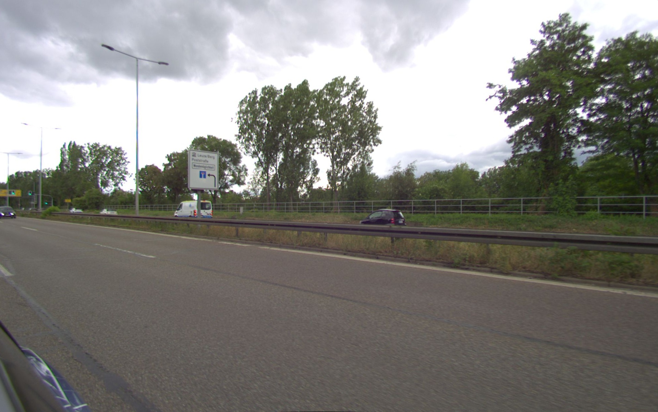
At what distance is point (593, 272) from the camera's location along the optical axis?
6.65 meters

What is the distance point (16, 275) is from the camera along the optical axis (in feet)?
26.1

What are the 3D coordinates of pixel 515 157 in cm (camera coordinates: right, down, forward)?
(1454, -353, 2597)

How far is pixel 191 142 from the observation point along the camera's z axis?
2382 inches

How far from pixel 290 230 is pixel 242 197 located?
169 feet

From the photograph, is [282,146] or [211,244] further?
[282,146]

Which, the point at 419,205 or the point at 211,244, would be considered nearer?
the point at 211,244

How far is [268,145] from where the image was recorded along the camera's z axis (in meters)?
45.0

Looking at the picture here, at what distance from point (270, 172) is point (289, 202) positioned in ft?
34.0

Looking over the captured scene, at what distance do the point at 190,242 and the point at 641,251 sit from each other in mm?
14160

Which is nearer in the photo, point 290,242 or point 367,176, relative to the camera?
point 290,242

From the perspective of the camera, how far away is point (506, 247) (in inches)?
346

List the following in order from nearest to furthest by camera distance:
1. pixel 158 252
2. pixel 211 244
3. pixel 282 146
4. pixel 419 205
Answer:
pixel 158 252
pixel 211 244
pixel 419 205
pixel 282 146

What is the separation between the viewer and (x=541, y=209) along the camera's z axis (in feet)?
83.0

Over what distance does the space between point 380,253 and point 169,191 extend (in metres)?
70.3

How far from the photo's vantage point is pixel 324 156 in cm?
4040

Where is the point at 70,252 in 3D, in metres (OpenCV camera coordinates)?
(-9.00, 1.64, 12.16)

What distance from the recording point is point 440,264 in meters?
8.38

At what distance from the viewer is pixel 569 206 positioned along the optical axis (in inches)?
822

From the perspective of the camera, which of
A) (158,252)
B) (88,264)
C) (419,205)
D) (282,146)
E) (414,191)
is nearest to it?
(88,264)

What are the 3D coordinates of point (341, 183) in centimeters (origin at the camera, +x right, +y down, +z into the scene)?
(203, -230, 3853)

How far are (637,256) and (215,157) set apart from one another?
17.5 metres

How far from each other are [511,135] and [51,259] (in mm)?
28166
